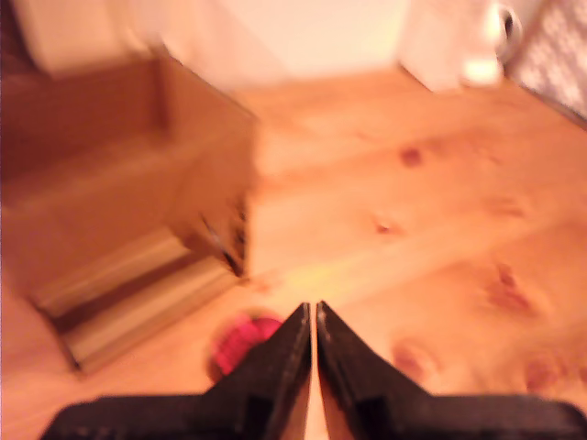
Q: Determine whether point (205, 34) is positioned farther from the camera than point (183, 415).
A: Yes
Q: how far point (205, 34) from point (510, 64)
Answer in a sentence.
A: The real-world distance between point (205, 34) and point (510, 64) is approximately 513 mm.
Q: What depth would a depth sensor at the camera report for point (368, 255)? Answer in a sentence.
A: The camera sees point (368, 255) at a depth of 410 mm.
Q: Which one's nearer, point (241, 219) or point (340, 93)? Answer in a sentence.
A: Of point (340, 93) and point (241, 219), the one nearer the lens is point (241, 219).
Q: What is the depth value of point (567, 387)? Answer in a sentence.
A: Seen from the camera, point (567, 387) lies at a depth of 336 mm.
